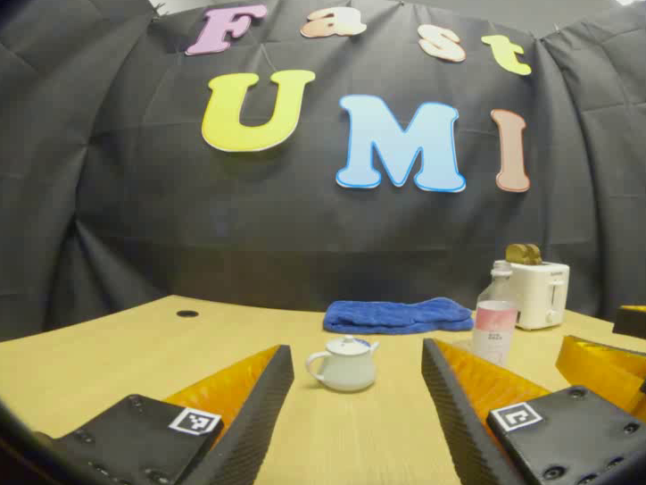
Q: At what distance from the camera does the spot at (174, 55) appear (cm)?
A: 80.3
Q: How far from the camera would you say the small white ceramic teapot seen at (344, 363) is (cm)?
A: 35.2
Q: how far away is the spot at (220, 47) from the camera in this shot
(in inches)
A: 31.8
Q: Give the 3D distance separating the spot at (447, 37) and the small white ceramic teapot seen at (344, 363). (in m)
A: 1.223
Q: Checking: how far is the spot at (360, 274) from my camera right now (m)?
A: 0.776
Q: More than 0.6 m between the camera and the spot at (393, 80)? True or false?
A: True
